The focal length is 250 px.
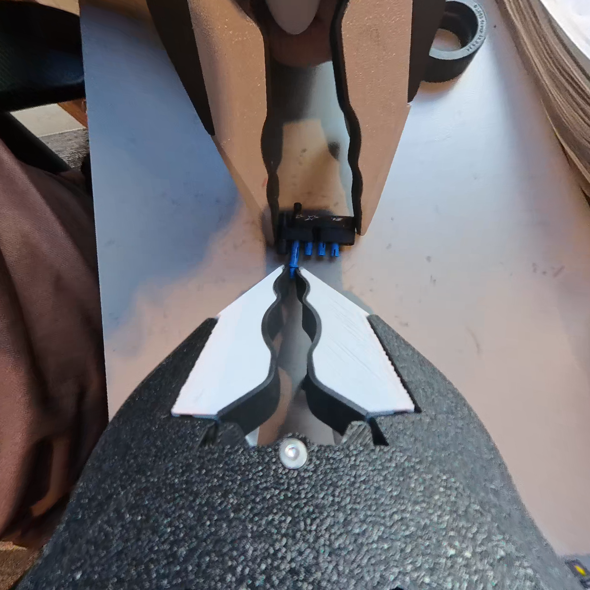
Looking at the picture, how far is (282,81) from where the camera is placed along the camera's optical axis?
0.163 meters

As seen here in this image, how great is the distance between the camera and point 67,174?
0.292 metres

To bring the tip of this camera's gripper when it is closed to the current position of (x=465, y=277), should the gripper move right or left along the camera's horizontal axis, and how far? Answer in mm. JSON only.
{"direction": "right", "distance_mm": 103}

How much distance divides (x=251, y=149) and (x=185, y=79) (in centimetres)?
3.3

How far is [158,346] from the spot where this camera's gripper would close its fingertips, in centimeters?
9.9

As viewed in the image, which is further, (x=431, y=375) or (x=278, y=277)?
(x=278, y=277)

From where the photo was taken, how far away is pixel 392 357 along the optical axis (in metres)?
0.079

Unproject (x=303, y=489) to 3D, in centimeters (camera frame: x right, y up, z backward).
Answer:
(0.2, -3.7, -4.6)

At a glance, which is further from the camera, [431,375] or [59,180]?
[59,180]

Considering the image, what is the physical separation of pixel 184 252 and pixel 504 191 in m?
0.202

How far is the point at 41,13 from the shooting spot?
0.206m

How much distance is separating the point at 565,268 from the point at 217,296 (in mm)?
209

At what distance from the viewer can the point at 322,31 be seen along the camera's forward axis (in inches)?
4.51

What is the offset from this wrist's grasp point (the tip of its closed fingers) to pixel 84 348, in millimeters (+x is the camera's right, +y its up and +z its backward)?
(-160, -54, -36)

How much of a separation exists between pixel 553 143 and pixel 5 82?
40.3 cm

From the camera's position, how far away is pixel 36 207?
0.176 meters

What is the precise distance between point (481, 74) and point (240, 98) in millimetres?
160

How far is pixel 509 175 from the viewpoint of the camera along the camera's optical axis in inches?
5.90

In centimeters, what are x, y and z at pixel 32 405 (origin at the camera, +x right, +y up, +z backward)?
(-17.1, -7.2, -16.1)

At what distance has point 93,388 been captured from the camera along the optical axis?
195 millimetres

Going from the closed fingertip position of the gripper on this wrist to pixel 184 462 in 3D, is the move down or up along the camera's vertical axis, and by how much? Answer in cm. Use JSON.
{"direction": "down", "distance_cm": 4.8}

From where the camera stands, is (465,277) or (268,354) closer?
(268,354)

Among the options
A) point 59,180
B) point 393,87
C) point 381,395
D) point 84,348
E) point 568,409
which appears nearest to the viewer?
point 381,395

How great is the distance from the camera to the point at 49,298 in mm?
174

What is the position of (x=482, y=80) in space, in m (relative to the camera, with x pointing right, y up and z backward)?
(0.117, 0.134, -0.154)

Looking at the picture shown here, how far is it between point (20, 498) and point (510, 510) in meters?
0.267

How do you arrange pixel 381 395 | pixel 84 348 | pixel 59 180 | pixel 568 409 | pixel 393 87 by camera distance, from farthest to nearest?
pixel 59 180, pixel 84 348, pixel 568 409, pixel 393 87, pixel 381 395
